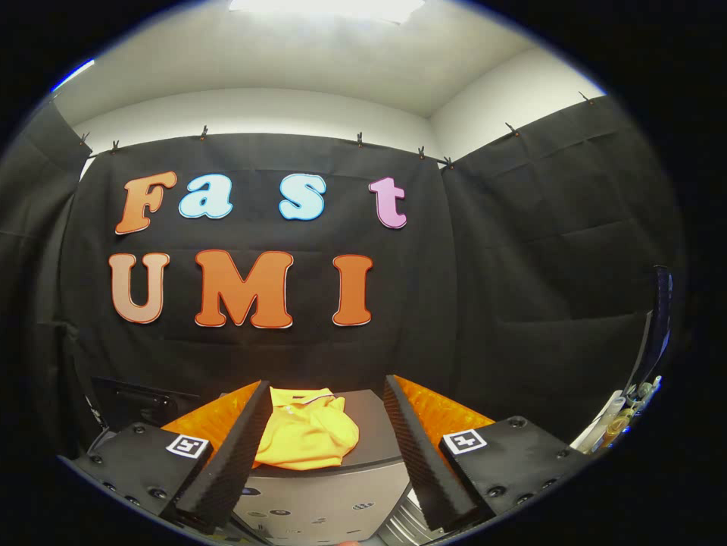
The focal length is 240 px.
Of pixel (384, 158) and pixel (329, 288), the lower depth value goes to pixel (329, 288).
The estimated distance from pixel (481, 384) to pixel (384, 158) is 1.441 m.
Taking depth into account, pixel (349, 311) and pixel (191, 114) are 1.946 m apart.
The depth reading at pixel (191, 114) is 1.060 m.
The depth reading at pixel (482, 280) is 1.109 m.
